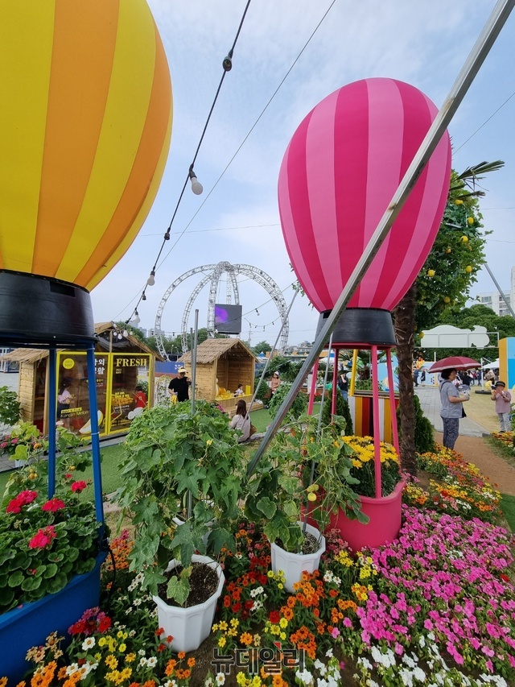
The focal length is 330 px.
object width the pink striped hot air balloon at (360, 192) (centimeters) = 114.3
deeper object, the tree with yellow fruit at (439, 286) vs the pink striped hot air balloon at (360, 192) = tree with yellow fruit
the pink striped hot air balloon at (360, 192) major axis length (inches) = 71.7
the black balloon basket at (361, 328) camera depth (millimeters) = 2532
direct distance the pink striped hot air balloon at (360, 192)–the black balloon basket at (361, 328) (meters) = 0.949
